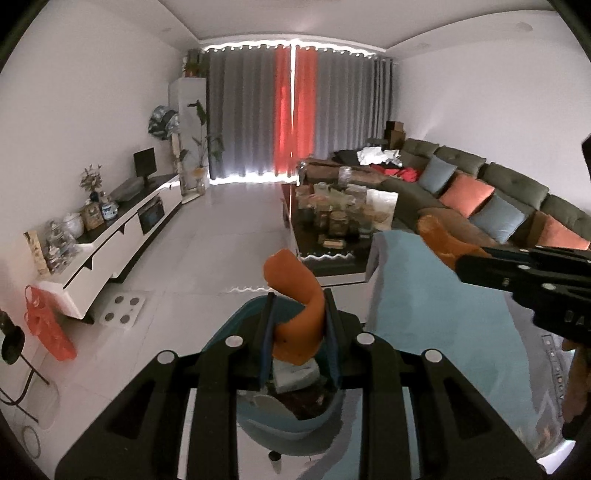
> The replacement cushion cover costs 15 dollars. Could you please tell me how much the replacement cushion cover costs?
15 dollars
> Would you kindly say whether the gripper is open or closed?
It is open.
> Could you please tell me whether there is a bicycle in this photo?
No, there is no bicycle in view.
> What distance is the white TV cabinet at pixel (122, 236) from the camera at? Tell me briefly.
About 1.33 m.
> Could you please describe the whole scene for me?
This is a living room with a pale, glossy floor, a long white cabinet along the left wall and a dark sofa with blue and orange cushions on the right. Grey and red curtains cover the far window, and a low dark table in the middle is crowded with jars. In the foreground, a black gripper with orange tips is above a blue-green bin.
